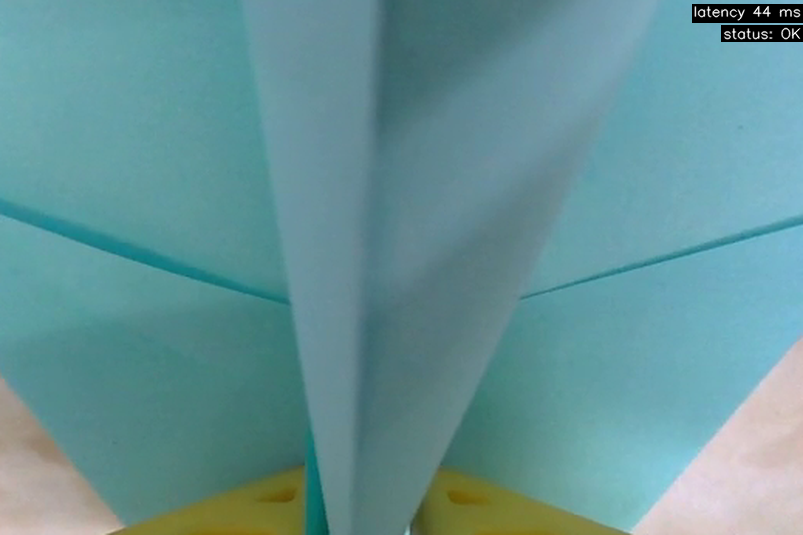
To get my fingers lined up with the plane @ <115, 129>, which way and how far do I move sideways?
In the left-right direction, the plane @ <115, 129> is displaced from the claw by 30 millimetres to the left.

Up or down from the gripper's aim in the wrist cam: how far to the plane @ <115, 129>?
Seen from the wrist camera, the plane @ <115, 129> sits off the gripper axis vertically, at 56 millimetres up.

